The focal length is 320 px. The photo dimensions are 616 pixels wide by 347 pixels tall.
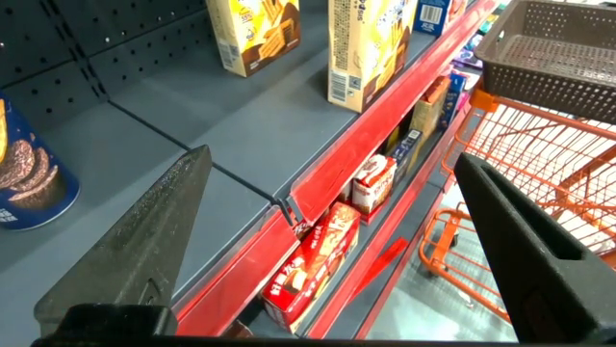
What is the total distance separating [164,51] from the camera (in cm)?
44.2

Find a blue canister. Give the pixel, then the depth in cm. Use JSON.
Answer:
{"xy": [28, 165], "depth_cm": 25.1}

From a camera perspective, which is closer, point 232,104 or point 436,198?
point 232,104

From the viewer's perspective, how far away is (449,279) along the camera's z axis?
1.12 metres

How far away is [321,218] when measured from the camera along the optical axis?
65.9cm

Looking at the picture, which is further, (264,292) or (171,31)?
(264,292)

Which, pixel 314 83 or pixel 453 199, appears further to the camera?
pixel 453 199

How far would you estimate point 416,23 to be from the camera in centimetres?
49.8

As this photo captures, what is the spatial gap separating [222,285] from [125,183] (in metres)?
0.15

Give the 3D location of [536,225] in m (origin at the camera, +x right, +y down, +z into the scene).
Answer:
(0.065, 0.011, 0.091)

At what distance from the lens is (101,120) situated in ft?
1.24

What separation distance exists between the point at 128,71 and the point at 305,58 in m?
0.23

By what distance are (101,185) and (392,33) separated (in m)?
0.32

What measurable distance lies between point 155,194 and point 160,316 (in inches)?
1.64

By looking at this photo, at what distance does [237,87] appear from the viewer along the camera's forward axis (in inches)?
16.24

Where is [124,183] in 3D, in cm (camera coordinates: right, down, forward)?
(-17.1, -0.1, 30.9)

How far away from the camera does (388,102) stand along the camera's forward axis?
39.1 centimetres

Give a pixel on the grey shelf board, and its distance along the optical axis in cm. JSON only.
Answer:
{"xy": [213, 135], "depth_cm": 35.1}

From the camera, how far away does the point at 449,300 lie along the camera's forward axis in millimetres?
1155
